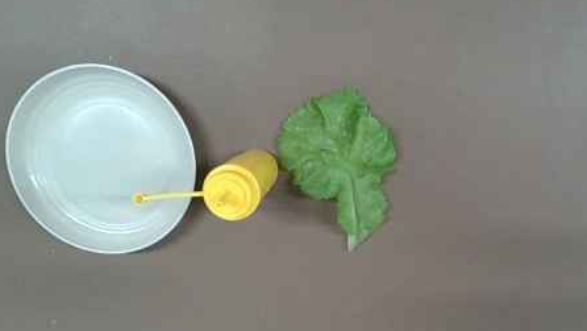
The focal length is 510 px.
Prompt: Based on real dimensions, which is larger, the plate located at x=95, y=136 or the green lettuce leaf?
Options: the green lettuce leaf | the plate
Response: the plate

Prompt: Where is the plate located at x=95, y=136 relative to the green lettuce leaf in the image, left or right?
Options: right | left
Response: left

